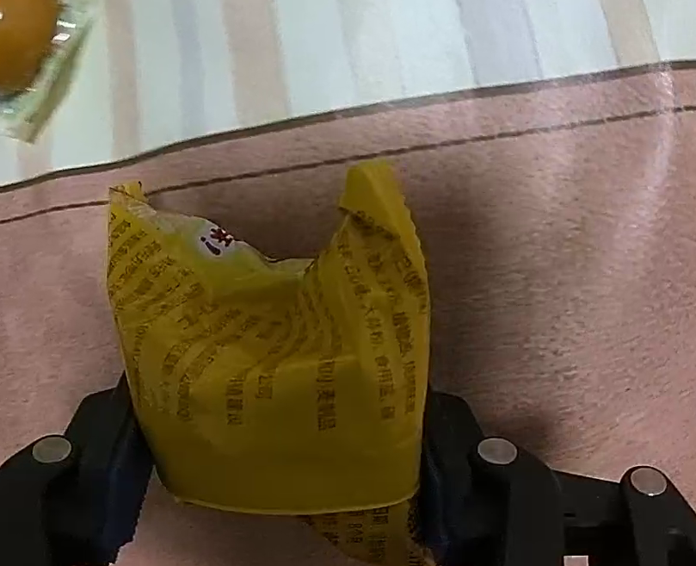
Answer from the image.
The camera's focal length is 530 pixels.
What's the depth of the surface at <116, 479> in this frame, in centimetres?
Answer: 7.9 cm
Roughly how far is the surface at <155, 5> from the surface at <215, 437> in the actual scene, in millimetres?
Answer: 123 mm
